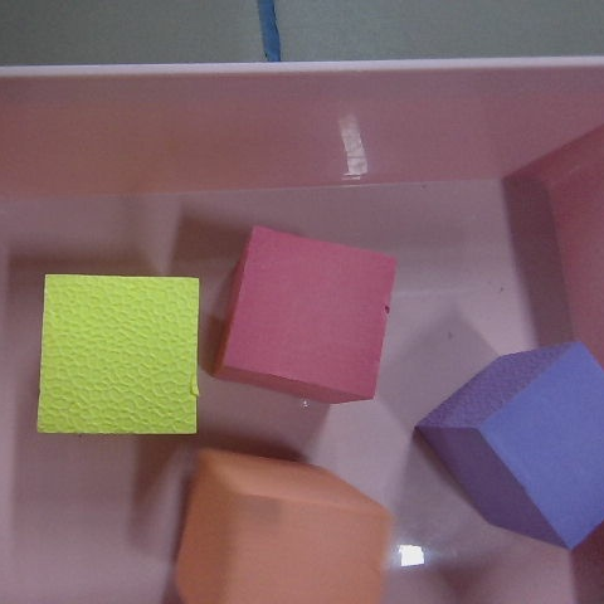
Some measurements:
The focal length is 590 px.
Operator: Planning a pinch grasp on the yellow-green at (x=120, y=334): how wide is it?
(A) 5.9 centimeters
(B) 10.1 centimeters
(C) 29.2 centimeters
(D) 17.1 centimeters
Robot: A
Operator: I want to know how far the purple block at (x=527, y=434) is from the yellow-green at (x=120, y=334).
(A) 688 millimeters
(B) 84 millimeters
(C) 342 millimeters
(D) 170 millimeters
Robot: D
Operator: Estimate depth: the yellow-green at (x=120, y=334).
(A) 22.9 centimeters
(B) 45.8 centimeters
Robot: A
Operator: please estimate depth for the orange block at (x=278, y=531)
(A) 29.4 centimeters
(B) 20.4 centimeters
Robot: B
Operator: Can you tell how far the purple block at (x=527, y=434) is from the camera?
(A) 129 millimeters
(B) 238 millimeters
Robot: B
